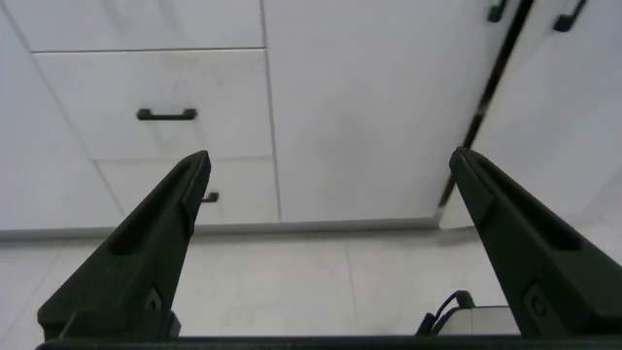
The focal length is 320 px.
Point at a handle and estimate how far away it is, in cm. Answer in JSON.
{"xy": [567, 19], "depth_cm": 48.9}
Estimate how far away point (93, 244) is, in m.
0.86
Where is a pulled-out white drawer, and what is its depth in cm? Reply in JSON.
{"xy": [109, 84], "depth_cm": 53.5}
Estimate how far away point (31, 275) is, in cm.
79.4
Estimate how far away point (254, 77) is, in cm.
53.8
